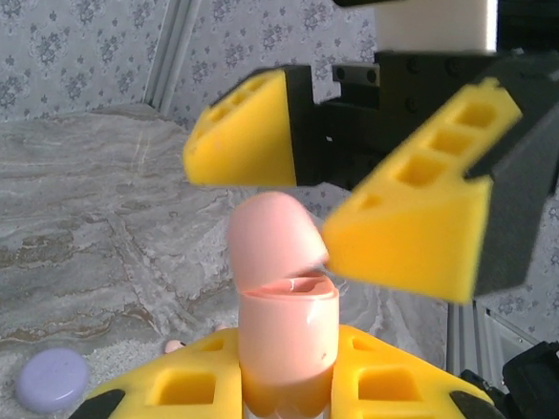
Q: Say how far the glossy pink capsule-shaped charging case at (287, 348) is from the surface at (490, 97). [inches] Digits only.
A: 3.3
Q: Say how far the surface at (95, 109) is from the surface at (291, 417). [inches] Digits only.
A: 29.7
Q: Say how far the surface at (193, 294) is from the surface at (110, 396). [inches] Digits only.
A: 15.2
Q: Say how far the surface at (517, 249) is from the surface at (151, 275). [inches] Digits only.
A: 15.7
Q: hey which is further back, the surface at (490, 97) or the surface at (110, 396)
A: surface at (490, 97)
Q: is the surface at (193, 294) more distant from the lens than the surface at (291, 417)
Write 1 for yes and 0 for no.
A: 1
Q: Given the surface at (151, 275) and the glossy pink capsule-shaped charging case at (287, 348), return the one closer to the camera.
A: glossy pink capsule-shaped charging case at (287, 348)
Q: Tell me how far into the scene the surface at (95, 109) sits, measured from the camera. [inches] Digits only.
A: 27.5
